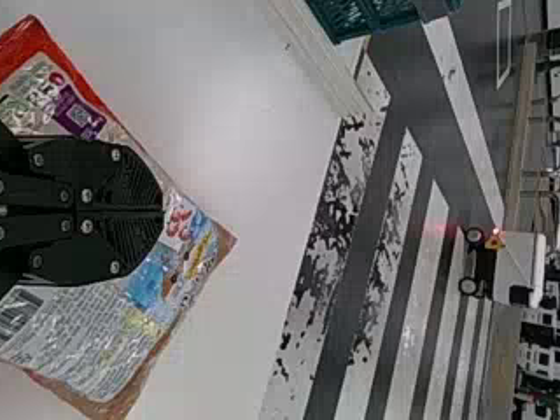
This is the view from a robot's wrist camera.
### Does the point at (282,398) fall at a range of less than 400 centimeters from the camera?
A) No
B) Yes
B) Yes

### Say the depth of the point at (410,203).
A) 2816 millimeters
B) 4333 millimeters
A) 2816 millimeters

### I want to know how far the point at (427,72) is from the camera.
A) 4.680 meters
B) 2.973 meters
B) 2.973 meters

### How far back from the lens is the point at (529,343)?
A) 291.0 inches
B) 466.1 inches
A) 291.0 inches

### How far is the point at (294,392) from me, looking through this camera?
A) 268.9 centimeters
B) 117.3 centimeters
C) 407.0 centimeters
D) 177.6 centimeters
D) 177.6 centimeters

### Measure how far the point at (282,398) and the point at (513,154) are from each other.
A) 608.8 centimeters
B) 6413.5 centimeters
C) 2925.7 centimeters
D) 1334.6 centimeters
A) 608.8 centimeters

